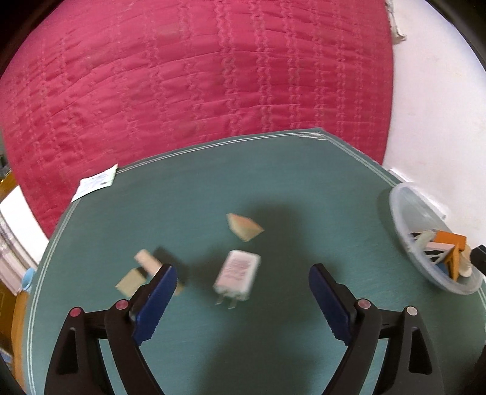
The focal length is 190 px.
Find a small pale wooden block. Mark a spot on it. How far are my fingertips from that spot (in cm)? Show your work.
Where the fingertips would meet: pixel (244, 262), depth ≈ 13.1 cm
Small pale wooden block: pixel (245, 228), depth ≈ 22.2 cm
Forward = object depth − fingertip depth = 22.2 − 13.1 = 9.1 cm
Right of the fingertips ≈ 0.1 cm
Down from the fingertips ≈ -1.7 cm
Distance = √(forward² + right² + down²) = √(9.1² + 0.1² + (-1.7)²) = 9.3 cm
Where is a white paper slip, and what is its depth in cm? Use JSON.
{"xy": [102, 180], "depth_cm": 38.6}
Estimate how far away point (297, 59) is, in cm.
41.1
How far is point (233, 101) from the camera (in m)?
0.466
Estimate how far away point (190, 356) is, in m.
0.124
